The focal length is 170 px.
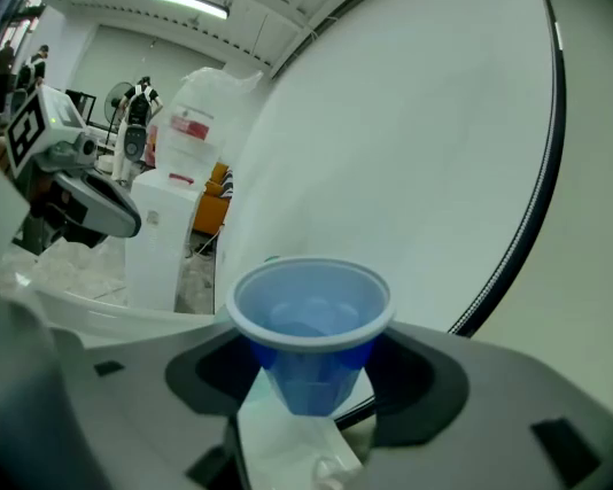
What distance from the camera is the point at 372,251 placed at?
0.781 ft

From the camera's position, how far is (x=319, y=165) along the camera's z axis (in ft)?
1.352

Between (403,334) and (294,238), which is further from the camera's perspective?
(294,238)

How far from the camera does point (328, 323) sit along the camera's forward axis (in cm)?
10.6

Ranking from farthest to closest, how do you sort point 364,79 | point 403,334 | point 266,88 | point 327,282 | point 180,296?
point 266,88 → point 180,296 → point 364,79 → point 327,282 → point 403,334

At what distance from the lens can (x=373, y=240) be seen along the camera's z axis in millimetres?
241

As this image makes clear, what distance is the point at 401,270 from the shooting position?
7.79 inches

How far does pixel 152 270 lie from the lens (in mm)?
685

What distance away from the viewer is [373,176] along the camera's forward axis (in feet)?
0.865

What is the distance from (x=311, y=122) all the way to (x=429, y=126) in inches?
18.50

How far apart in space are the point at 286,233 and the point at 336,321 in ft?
1.247

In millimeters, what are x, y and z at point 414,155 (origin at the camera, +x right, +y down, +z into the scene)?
(157, -127, 205)

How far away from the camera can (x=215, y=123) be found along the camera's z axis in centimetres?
54.6

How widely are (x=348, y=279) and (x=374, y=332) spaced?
0.042 m

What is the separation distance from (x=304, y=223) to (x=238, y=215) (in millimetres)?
866

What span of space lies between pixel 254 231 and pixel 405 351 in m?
0.719

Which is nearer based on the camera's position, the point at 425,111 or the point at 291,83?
the point at 425,111

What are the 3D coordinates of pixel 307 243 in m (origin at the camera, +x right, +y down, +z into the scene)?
(0.001, -0.002, 0.374)

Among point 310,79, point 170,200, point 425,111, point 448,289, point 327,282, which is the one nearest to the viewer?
point 327,282

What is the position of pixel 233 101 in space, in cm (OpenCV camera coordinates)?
(-29.6, -56.7, 52.9)

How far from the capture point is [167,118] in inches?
18.75

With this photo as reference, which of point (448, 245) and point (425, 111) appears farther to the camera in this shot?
point (425, 111)

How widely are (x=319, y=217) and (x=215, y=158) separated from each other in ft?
2.014
